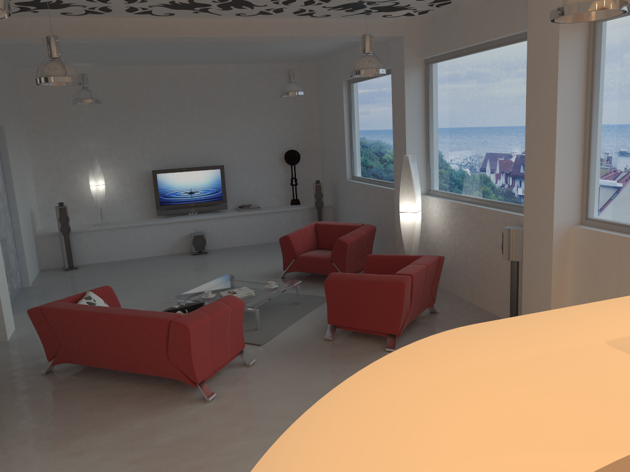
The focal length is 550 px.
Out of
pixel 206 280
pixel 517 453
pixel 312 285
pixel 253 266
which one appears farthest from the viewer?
pixel 253 266

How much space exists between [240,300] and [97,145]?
6434 millimetres

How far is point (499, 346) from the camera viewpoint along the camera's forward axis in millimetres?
1114

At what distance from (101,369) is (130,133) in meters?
6.07

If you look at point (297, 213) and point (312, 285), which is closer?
point (312, 285)

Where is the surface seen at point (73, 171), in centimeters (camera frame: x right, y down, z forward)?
(-446, -119, 1009)

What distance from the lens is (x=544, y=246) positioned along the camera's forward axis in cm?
500

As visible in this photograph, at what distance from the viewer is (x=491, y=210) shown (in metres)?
6.05

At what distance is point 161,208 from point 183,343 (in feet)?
21.2

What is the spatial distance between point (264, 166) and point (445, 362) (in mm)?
10299

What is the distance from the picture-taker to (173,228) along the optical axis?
1023 cm

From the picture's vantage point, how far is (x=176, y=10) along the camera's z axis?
5824mm

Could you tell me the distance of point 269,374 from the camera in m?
5.00

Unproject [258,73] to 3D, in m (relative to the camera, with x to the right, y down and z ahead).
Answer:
(-1.12, -3.23, 10.82)

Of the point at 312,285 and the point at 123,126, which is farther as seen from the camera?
the point at 123,126

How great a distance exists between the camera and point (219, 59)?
9.95 meters

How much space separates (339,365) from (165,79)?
7338mm

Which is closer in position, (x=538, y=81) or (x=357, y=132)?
(x=538, y=81)

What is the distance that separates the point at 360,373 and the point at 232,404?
3595 mm

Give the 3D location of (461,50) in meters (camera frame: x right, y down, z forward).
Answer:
(1.72, -2.19, 6.42)

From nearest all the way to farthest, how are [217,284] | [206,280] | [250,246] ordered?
[217,284] < [206,280] < [250,246]

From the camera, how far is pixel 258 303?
6.12 m

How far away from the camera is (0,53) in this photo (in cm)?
794
